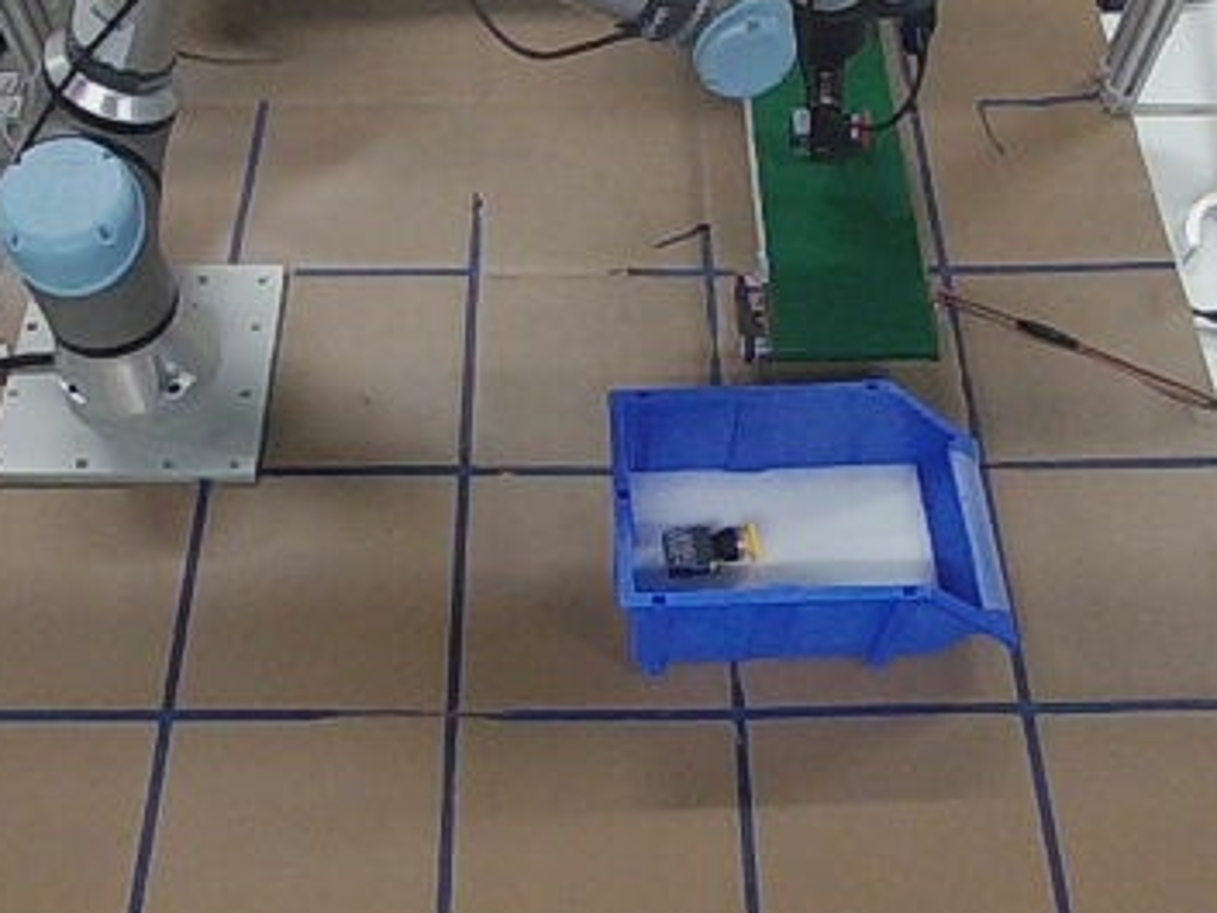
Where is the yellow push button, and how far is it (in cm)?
(687, 549), 107.3 cm
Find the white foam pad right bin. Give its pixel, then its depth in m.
(822, 528), 1.112 m
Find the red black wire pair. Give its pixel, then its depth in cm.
(1018, 322), 126.0 cm
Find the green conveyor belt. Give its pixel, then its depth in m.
(842, 239), 1.233 m
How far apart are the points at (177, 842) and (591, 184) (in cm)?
78.3
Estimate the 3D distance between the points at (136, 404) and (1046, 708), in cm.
85.1
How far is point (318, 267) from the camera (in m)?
1.303
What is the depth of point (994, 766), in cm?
103.3
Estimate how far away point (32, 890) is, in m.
0.991
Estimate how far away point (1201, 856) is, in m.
0.995
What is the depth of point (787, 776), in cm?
102.9
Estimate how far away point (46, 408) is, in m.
1.198
